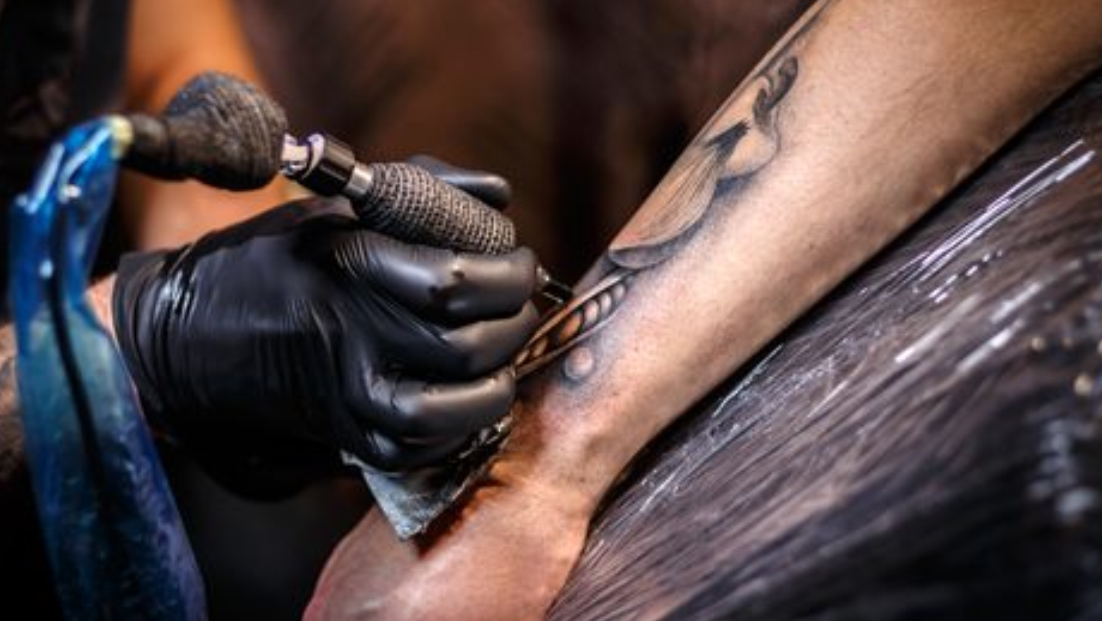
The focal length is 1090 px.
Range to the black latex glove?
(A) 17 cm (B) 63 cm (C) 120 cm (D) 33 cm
D
